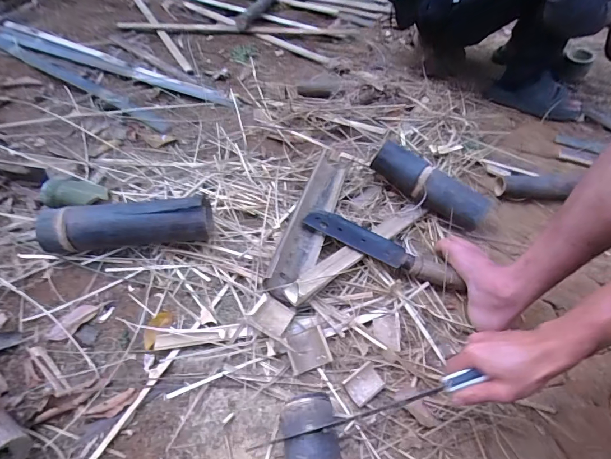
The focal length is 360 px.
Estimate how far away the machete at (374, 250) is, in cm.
74.0
